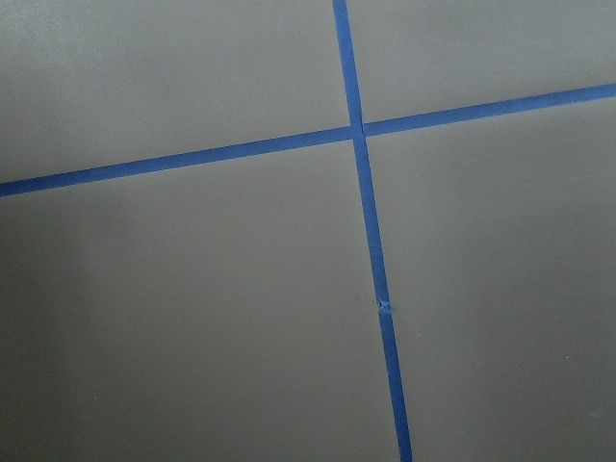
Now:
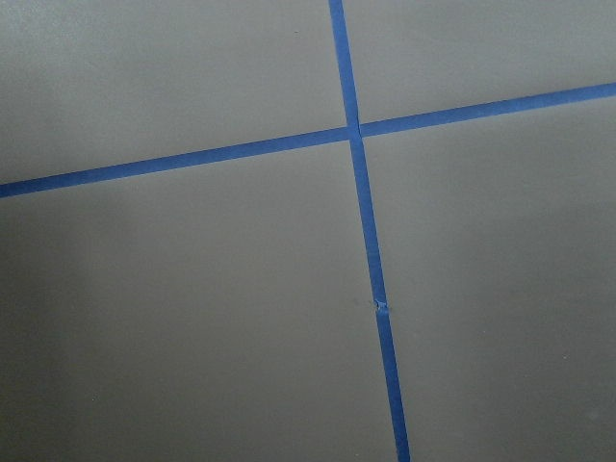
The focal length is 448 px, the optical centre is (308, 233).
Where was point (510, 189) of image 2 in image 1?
[513, 189]
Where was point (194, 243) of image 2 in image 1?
[197, 242]
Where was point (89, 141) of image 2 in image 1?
[93, 139]
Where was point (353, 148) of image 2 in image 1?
[356, 148]
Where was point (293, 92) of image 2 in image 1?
[296, 92]
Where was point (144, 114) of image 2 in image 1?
[148, 112]
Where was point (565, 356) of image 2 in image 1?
[567, 356]
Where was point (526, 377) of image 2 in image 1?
[528, 377]
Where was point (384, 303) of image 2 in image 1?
[387, 303]
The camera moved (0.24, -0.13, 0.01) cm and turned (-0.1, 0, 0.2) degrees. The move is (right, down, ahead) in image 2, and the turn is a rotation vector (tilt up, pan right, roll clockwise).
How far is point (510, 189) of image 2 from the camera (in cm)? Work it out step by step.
In image 1: (513, 189)
Lens distortion: small
Without the rotation = (513, 189) rotated by (0.1, 0, -0.2) degrees = (513, 187)
Shift in x = 513 - 510 = 3 px, too small to triangulate
Depth: about 33.5 cm
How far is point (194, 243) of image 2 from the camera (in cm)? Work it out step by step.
In image 1: (197, 242)
Lens distortion: small
Without the rotation = (197, 242) rotated by (0.1, 0, -0.2) degrees = (197, 242)
Shift in x = 197 - 194 = 3 px, too small to triangulate
Depth: about 34.6 cm
